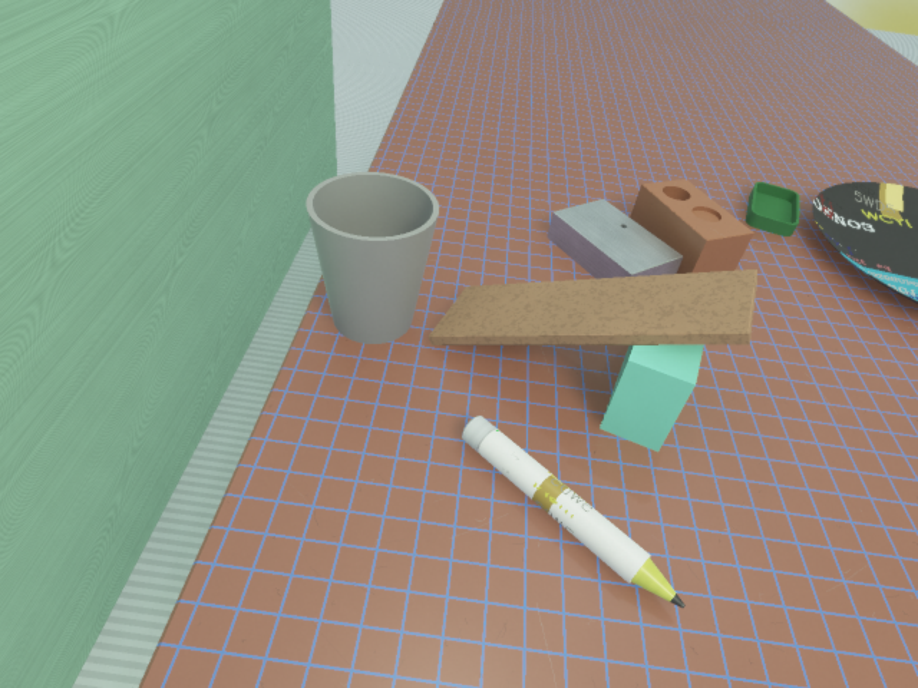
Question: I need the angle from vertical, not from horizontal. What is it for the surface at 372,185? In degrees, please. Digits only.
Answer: 8

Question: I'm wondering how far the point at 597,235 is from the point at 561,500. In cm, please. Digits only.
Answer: 20.8

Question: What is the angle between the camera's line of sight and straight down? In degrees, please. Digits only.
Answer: 47

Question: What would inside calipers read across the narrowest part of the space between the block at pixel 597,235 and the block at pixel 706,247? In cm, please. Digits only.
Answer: 0.7

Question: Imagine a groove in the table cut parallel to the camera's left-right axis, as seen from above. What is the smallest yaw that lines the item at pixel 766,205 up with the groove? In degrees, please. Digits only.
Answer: 66

